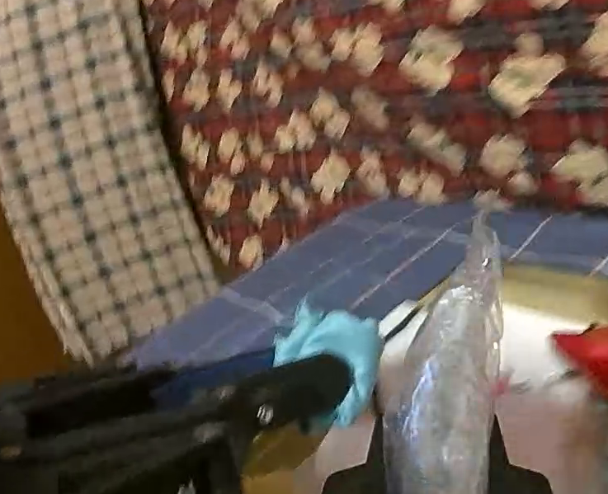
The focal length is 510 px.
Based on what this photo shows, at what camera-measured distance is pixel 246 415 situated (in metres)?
0.124

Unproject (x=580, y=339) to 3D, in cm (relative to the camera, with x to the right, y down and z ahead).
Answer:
(14.2, 4.7, 23.1)

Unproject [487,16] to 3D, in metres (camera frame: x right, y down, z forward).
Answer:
(0.157, -0.219, 0.414)

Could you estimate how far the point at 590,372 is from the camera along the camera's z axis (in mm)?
214

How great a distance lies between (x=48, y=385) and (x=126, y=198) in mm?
886

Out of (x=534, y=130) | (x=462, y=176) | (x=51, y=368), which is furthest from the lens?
(x=51, y=368)

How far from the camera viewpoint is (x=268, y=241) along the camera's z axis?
3.146 feet

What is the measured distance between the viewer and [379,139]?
2.116 ft

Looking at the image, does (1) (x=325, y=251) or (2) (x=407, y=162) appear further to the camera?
(2) (x=407, y=162)

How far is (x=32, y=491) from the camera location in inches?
3.03

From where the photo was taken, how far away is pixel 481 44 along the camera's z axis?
437mm

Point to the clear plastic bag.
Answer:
(450, 407)

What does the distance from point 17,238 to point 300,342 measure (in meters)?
0.976

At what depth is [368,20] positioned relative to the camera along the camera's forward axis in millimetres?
528

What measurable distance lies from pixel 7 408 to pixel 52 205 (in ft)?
3.062

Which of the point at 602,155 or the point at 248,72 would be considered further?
the point at 248,72

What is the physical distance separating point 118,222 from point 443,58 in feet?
2.456

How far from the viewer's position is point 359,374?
0.548ft
